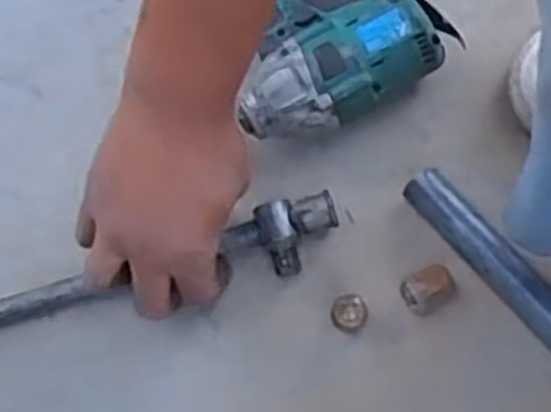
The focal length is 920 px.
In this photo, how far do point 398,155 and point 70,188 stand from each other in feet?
0.68

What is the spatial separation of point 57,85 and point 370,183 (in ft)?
0.71

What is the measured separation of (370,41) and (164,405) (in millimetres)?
246

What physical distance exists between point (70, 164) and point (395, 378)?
0.24 meters

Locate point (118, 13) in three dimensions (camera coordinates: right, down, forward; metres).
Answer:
(-0.106, -0.130, 0.613)

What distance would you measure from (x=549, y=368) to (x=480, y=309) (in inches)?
1.97

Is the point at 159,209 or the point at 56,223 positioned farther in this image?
the point at 56,223

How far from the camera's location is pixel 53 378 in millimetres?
566

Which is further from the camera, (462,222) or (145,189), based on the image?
(462,222)

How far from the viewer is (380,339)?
0.55 metres

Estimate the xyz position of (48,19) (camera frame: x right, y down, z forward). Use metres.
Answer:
(-0.152, -0.126, 0.613)

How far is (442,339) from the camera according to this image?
55.1 cm

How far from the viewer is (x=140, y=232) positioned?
48.6 cm

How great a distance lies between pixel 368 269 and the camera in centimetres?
56.1

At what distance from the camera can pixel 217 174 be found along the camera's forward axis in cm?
47.2

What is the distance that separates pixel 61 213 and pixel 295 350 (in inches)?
6.55

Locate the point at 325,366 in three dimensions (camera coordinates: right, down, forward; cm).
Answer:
(3.0, 9.4, 55.5)

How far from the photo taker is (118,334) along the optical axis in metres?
0.57

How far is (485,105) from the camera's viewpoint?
0.58m

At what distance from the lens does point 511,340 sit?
1.795ft
